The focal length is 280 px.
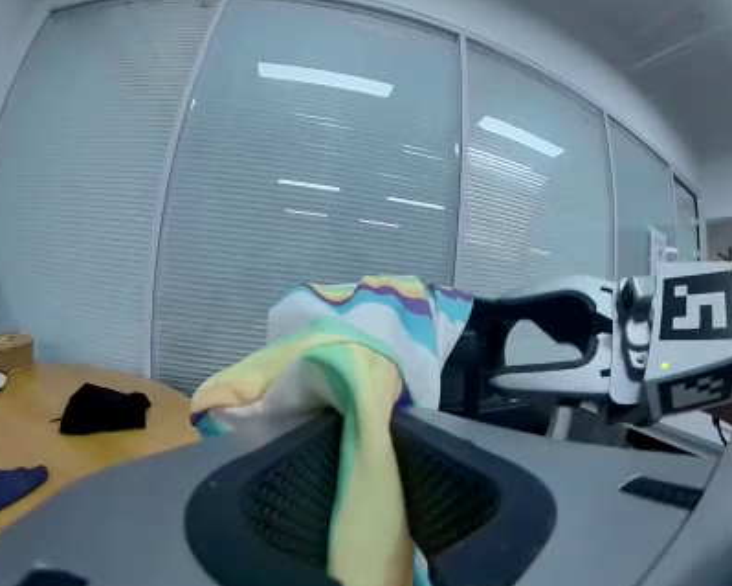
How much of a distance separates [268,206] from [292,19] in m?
0.852

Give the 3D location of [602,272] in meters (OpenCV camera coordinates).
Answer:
(1.304, -0.091, 1.269)

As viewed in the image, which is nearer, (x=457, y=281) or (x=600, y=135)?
(x=457, y=281)

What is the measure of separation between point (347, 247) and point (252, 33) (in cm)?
96.9

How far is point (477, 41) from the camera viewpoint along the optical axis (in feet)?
3.313

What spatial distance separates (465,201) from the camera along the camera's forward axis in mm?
1036

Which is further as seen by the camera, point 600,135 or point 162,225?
point 600,135

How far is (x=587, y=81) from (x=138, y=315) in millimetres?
2632

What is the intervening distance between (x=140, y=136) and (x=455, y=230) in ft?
4.065

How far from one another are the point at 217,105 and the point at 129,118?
1.153 ft

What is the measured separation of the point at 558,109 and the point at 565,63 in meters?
0.416

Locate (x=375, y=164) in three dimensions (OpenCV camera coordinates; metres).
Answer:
(0.036, -0.469, 0.948)

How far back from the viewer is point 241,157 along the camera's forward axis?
2.737 feet

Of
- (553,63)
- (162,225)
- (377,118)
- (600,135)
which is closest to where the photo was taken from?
(162,225)

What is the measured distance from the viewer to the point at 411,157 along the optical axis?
97.9 cm

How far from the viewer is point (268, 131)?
2.788 feet

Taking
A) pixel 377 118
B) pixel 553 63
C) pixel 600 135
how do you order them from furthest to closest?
pixel 600 135, pixel 553 63, pixel 377 118

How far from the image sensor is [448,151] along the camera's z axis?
1012 mm

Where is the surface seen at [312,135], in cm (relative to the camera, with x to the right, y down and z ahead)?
(-18.8, -56.3, 88.8)

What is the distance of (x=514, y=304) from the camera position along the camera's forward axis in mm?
242

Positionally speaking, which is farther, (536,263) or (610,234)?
(610,234)

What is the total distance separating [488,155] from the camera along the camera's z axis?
1056 mm

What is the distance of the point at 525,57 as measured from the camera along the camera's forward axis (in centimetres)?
107.9
